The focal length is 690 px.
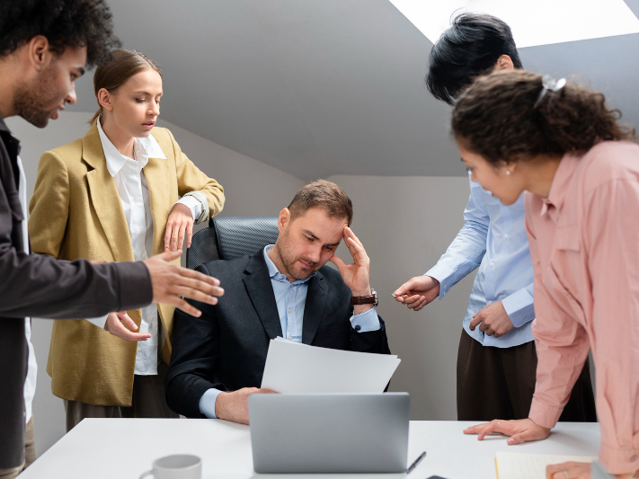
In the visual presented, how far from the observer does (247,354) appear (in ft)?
6.14

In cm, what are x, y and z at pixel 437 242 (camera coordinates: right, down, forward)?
(55, 1, 319)

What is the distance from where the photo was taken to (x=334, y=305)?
2049 millimetres

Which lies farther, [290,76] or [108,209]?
[290,76]

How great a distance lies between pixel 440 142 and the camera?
2862 millimetres

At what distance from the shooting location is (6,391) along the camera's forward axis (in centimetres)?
116

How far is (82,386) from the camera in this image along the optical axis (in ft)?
6.43

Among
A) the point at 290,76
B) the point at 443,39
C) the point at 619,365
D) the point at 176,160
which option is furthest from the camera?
the point at 290,76

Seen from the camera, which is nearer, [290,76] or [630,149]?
[630,149]

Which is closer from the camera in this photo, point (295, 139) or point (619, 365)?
point (619, 365)

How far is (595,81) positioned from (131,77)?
1.43m

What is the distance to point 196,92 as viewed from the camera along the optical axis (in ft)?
10.2

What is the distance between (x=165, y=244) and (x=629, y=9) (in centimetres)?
151

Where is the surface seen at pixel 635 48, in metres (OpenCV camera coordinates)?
(0.93, -0.56, 2.00)

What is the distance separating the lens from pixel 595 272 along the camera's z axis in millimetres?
1085

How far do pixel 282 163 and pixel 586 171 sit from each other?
8.25 feet

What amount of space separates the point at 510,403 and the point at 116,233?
3.99 ft

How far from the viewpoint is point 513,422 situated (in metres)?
1.45

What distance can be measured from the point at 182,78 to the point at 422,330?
163cm

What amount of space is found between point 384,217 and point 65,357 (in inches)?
72.5

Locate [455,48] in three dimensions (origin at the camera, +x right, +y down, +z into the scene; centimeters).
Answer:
(36, -51, 182)

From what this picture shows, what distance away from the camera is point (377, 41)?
248 centimetres

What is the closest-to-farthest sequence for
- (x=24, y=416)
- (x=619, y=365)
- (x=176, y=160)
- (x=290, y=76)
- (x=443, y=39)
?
(x=619, y=365), (x=24, y=416), (x=443, y=39), (x=176, y=160), (x=290, y=76)
